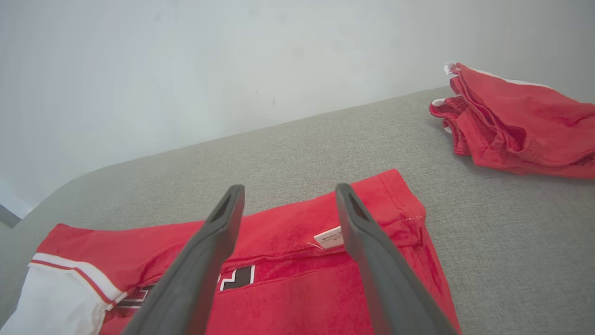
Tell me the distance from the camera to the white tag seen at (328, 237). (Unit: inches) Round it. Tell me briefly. Roughly 7 inches.
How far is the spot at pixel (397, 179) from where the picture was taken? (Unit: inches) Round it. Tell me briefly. Somewhere near 8 inches.
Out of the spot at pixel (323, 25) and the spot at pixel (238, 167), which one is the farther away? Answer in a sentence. It's the spot at pixel (323, 25).
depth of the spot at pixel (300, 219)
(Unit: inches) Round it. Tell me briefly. 8 inches or so.
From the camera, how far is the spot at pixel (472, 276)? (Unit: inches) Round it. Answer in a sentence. The spot at pixel (472, 276) sits about 6 inches away.
